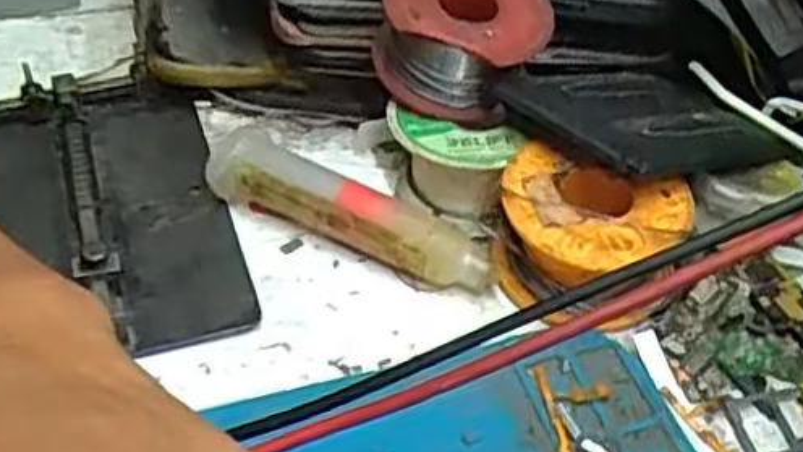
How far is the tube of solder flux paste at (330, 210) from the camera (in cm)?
29.1
